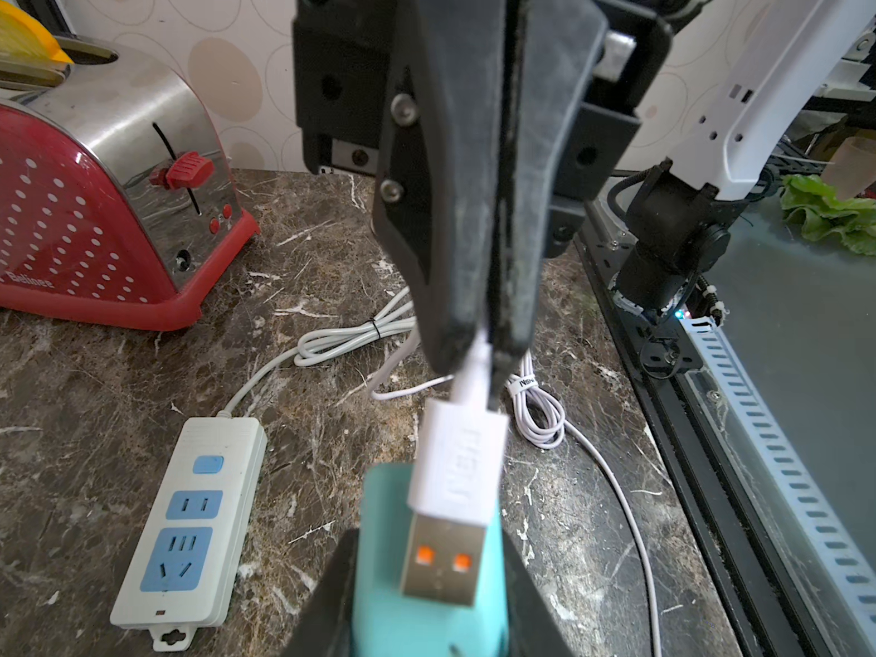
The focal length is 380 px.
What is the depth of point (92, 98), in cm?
28.9
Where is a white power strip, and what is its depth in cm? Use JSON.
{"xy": [173, 597], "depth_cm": 22.7}
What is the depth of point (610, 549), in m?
0.289
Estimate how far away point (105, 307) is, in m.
0.357
